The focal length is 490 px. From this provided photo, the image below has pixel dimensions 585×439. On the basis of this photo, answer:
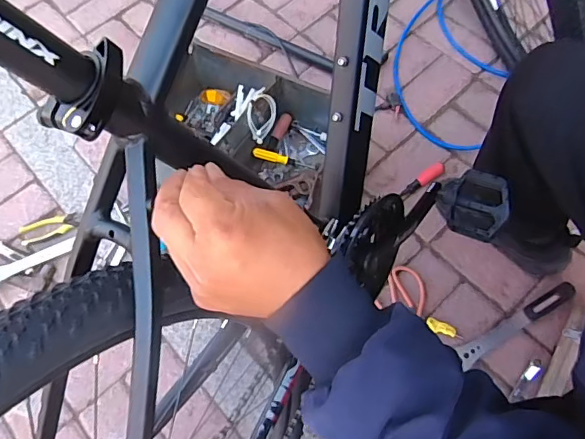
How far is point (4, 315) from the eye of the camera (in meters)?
0.326

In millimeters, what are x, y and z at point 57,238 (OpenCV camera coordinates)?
(-482, 39, 1035)

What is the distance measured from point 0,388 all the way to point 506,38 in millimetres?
1114

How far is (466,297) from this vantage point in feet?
2.971

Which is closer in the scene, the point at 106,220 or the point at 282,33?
the point at 106,220

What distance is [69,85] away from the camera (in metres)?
0.293

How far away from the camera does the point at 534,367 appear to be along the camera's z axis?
83.5 centimetres

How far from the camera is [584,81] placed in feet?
1.719

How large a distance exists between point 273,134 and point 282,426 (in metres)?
0.611

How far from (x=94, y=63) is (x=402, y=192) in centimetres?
79.3

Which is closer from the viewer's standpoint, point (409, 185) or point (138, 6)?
point (409, 185)

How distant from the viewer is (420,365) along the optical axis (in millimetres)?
304

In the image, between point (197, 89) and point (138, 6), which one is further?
point (138, 6)

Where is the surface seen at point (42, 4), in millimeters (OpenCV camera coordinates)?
(-647, -557, 1308)

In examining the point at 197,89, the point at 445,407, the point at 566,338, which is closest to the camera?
the point at 445,407

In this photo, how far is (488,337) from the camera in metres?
0.877

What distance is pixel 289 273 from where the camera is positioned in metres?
0.316

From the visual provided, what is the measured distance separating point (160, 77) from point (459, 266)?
0.751 metres

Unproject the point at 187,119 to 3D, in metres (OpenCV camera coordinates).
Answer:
(-0.232, -0.222, 1.099)

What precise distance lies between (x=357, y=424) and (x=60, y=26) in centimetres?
130.5

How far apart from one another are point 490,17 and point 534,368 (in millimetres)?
753

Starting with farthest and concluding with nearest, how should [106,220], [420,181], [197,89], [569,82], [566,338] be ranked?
1. [197,89]
2. [420,181]
3. [566,338]
4. [569,82]
5. [106,220]

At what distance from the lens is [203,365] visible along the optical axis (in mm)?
620
